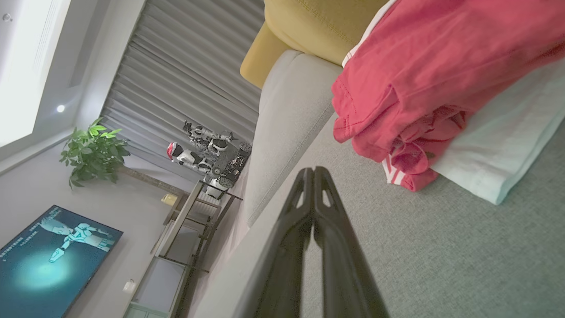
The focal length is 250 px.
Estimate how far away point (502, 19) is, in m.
0.134
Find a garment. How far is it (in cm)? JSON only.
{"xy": [443, 63], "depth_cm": 13.2}
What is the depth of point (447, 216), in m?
0.169
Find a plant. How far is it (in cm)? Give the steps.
Location: (94, 153)
Endpoints: (85, 130), (105, 179)
Size in pixels = √((105 − 85)² + (179 − 130)²) = 53 px
Actual size ≈ 65.4 cm
Distance from the camera = focal length × actual size ÷ size in pixels = 250 × 65.4 ÷ 53 = 308.5 cm
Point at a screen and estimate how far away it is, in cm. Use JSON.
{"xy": [41, 257], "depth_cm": 206.7}
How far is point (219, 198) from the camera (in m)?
3.880
